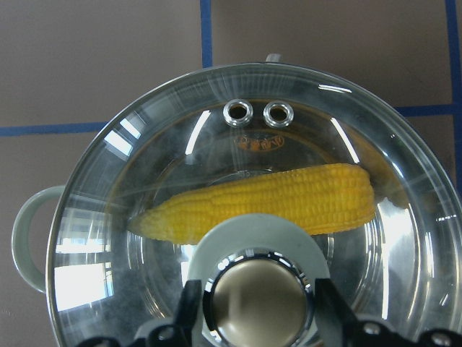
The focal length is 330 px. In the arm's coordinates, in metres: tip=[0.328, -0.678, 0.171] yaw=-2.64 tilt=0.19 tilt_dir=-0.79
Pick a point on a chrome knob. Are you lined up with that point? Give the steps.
Chrome knob: pixel (258, 300)
Where the gripper would land: (258, 296)
Offset right in the picture ≈ 0.000 m
Offset up in the picture ≈ 0.004 m
Picture right, in the arm's axes = (cos(yaw), sin(yaw)) = (cos(-2.64), sin(-2.64)) = (-0.877, -0.481)
Picture up, in the arm's axes = (-sin(yaw), cos(yaw)) = (0.481, -0.877)
Move = offset right · picture right + offset up · picture up = 0.000 · (-0.877, -0.481) + 0.004 · (0.481, -0.877) = (0.002, -0.004) m
New position = tip + move = (0.328, -0.678) + (0.002, -0.004) = (0.330, -0.682) m
Length of the move = √(0.002² + (-0.004)²) = 0.004 m
Lined up (within 0.02 m)? 0.004 < 0.02, so yes
